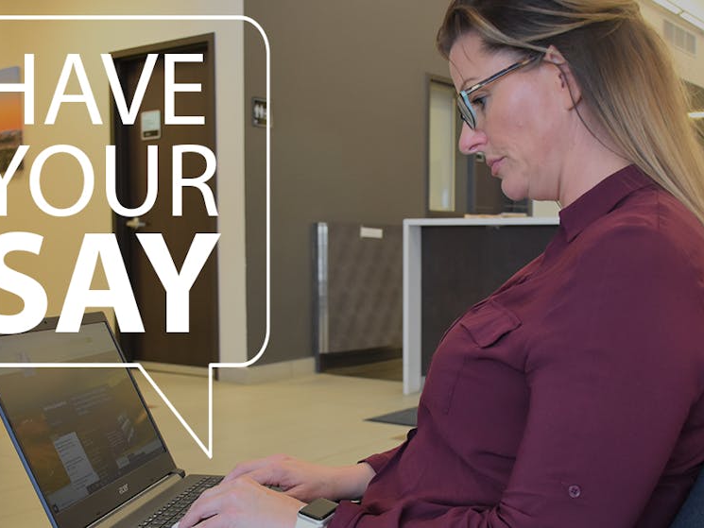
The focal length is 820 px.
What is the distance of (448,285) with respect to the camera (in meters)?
4.72

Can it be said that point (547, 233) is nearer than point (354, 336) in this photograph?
Yes

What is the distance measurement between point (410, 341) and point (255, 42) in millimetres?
2113

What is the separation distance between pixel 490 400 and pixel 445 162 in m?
6.39

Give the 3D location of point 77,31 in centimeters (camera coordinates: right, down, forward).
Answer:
(-194, -164, 588)

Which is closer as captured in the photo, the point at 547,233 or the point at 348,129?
the point at 547,233

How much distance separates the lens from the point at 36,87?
20.3 ft

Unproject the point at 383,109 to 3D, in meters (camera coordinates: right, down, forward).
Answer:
(0.24, -1.18, 6.21)

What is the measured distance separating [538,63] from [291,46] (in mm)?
4775

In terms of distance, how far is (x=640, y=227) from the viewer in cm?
72

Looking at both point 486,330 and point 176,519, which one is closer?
point 486,330

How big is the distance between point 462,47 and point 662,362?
1.43ft

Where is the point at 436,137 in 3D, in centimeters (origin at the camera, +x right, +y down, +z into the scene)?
(72, -109, 697)

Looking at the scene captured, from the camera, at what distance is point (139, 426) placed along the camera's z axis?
1200 mm

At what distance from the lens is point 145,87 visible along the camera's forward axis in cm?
570

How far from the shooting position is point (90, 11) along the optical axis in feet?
18.9

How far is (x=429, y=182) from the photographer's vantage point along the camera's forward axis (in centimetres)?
677

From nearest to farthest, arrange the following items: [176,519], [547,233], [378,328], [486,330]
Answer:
[486,330], [176,519], [547,233], [378,328]

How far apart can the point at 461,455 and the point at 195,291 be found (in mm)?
4958

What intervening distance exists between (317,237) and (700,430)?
4.94 m

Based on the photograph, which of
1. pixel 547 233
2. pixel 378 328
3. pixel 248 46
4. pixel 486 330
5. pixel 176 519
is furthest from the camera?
pixel 378 328

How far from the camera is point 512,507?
70 cm

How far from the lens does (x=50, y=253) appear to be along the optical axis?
6086 mm
